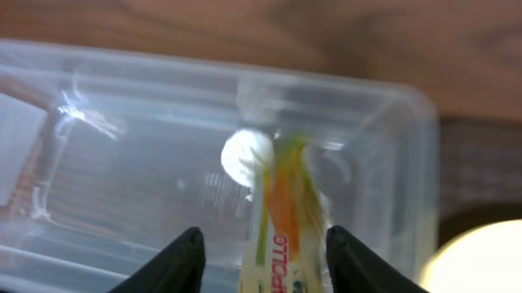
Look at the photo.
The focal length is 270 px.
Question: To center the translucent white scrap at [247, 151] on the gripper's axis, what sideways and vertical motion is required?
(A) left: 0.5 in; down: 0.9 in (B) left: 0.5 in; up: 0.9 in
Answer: A

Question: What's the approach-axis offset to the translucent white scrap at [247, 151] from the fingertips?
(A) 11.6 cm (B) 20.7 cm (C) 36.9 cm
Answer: A

